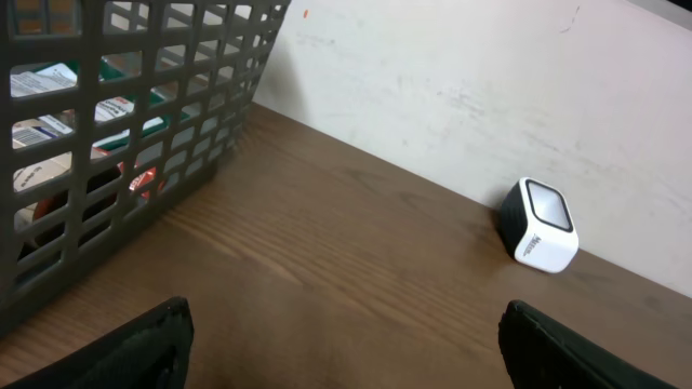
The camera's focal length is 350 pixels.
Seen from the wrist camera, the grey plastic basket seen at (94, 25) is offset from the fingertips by 10 centimetres to the left.
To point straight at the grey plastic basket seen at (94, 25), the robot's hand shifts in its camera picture up.
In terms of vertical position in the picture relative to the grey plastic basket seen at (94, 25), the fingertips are further down.
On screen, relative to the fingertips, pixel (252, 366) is lower.
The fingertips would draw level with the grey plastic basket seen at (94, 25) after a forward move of 8 centimetres.
